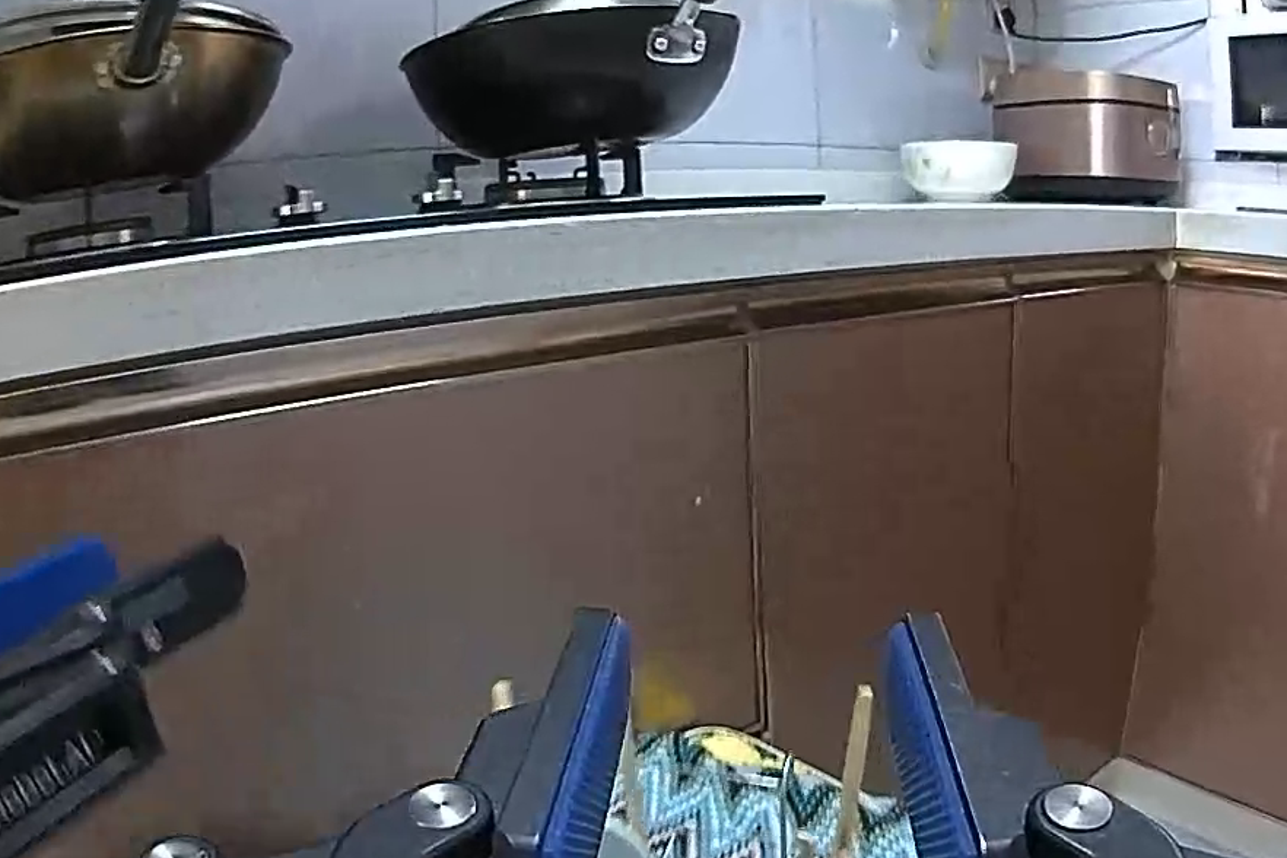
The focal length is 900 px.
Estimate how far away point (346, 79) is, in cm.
89.5
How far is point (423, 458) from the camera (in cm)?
45.7
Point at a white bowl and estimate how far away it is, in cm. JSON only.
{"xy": [959, 165], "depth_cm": 124.1}
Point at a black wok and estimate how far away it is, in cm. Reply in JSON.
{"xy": [578, 67], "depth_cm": 67.8}
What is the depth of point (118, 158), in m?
0.503
